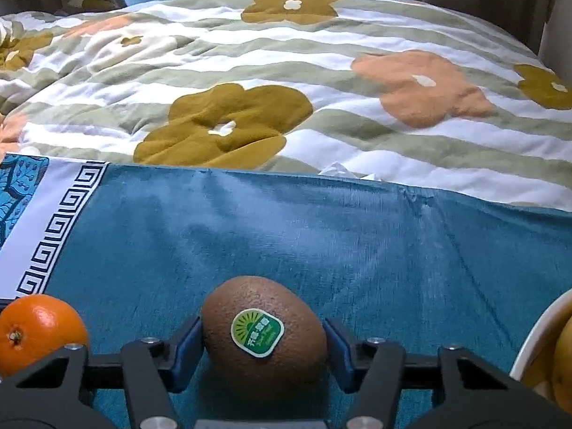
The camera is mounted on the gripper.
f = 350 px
(1) Check whether the width of the brown kiwi at (264, 334) is under 1 in.
A: Yes
B: No
Solution: B
(2) Which sits closer to the camera, the brown kiwi at (264, 334) or the teal towel at (303, 234), in this frame?
A: the brown kiwi
B: the teal towel
Solution: A
(3) How far away does the white bowl at (538, 333) sit from the point where this was shot?
A: 29.5 in
B: 8.9 in
C: 4.9 in
D: 16.2 in
Solution: C
(4) How far is the brown kiwi at (264, 334) to the teal towel at (303, 234)?
A: 8.0 in
B: 3.8 in
Solution: B
